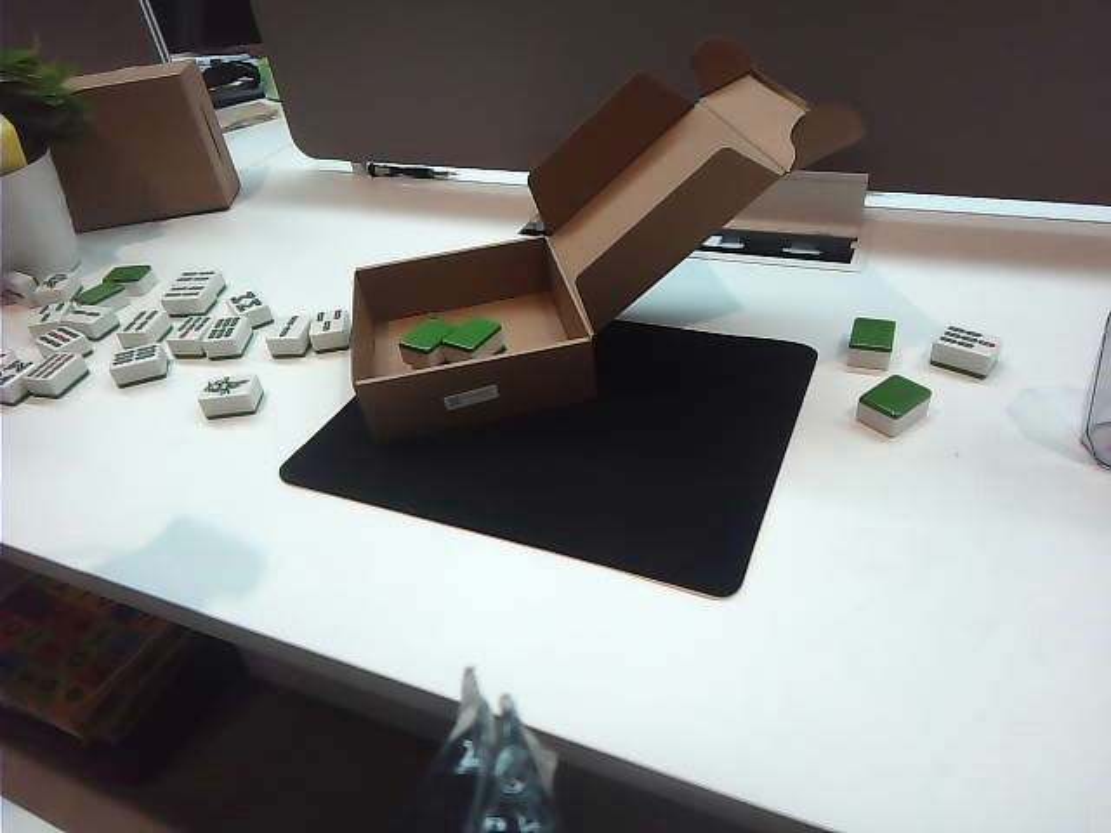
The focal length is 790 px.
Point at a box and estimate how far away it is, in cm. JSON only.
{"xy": [657, 169], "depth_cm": 69.7}
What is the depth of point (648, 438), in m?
0.60
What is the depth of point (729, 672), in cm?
44.1
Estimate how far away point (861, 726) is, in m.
0.41
